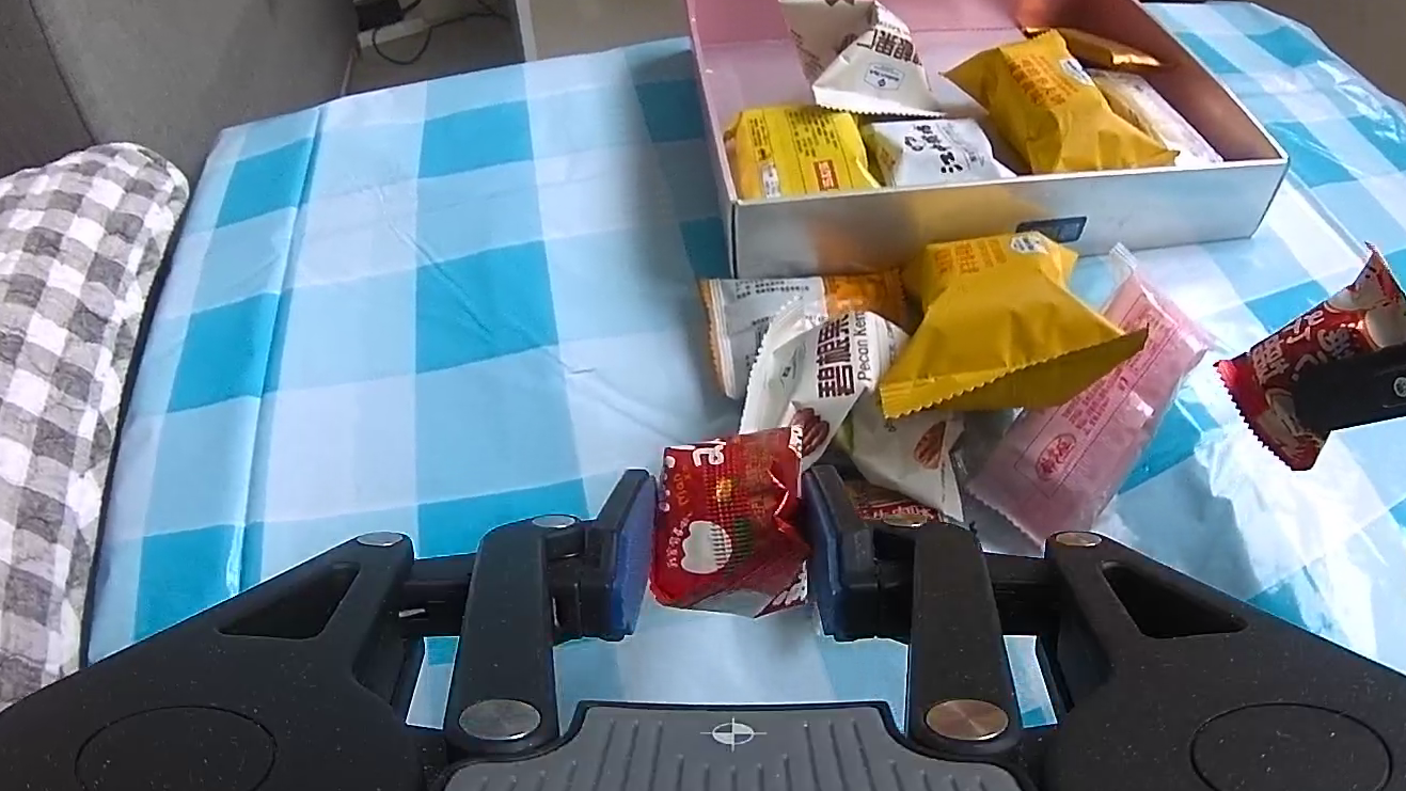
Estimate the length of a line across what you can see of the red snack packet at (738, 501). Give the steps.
True size ≈ 3.4 cm
Edge pixels: (727, 611), (746, 433)
Size in pixels = sqrt((746 - 727)^2 + (611 - 433)^2) = 179 px
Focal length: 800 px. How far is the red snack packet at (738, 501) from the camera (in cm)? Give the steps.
Distance from the camera = focal length * true size / size in pixels = 800 * 3.4 / 179 = 15.2 cm
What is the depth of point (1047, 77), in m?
0.327
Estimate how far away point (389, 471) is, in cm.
24.6
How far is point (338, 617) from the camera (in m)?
0.072
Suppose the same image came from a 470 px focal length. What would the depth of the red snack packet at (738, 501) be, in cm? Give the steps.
Distance from the camera = focal length * true size / size in pixels = 470 * 3.4 / 179 = 8.9 cm
